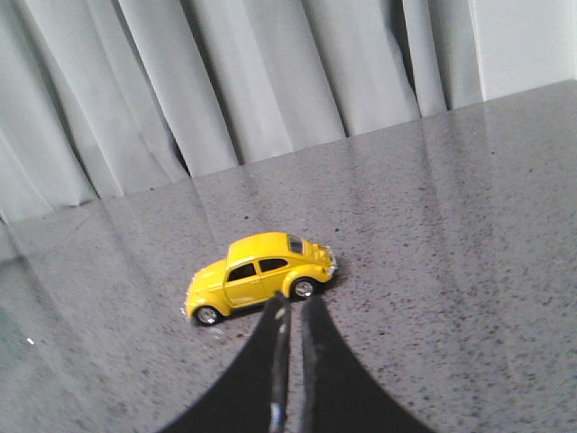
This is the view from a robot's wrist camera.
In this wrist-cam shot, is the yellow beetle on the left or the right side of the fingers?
left
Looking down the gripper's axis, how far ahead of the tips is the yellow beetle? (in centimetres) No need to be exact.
16 cm
